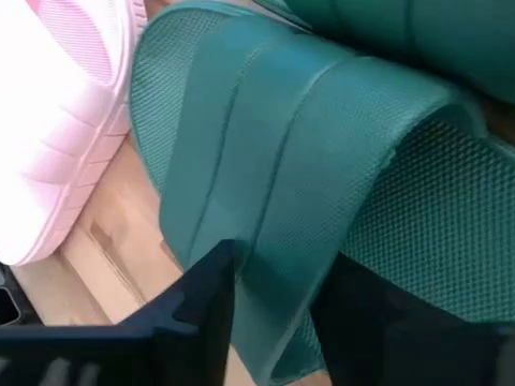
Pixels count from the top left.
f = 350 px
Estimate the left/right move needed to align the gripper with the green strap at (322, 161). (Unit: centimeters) Right by 0.8 cm
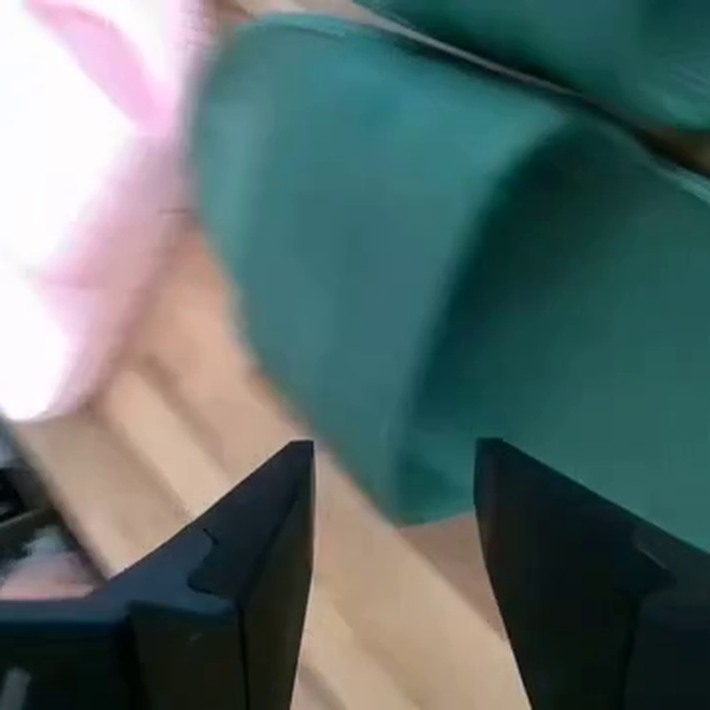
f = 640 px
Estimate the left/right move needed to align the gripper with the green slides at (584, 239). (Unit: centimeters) Right by 4.6 cm
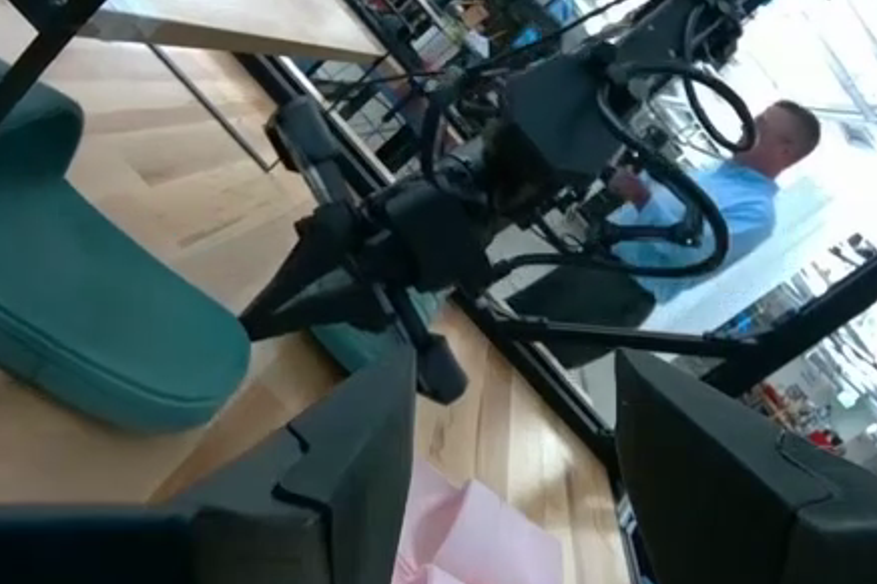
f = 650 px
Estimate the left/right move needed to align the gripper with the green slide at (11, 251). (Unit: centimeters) Left by 18.4 cm
